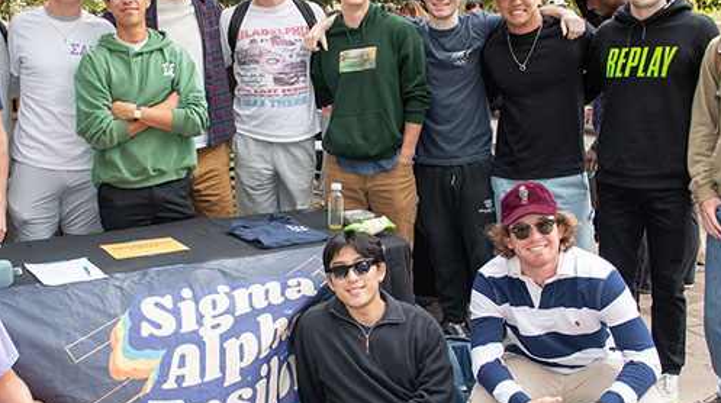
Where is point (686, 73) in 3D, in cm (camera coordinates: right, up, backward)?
(150, 58, -427)

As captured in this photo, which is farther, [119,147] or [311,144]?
[311,144]

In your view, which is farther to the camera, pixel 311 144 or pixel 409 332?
pixel 311 144

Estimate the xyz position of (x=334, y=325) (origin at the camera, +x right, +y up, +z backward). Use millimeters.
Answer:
(-104, -489, -3488)

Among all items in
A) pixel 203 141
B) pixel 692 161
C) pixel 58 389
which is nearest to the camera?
pixel 58 389

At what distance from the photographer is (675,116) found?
4287 millimetres

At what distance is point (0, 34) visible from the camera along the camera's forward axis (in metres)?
4.49

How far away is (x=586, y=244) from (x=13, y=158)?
3019mm

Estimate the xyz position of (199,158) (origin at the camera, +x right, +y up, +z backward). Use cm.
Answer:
(-91, 24, -499)

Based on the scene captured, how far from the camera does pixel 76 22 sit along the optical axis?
14.6ft

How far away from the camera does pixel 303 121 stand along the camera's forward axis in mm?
5033

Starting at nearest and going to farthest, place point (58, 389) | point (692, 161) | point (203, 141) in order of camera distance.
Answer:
point (58, 389), point (692, 161), point (203, 141)

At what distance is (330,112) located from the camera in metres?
5.20

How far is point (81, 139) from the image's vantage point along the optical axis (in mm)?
4359

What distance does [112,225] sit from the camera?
4371mm

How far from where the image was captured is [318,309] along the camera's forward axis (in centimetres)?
357

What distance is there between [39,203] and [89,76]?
2.37 ft

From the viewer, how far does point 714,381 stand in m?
4.87

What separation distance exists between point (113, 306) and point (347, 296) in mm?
884

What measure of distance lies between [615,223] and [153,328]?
2.37 m

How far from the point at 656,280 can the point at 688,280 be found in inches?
74.7

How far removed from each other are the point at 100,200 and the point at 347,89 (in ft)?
4.73

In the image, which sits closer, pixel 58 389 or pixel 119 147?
pixel 58 389
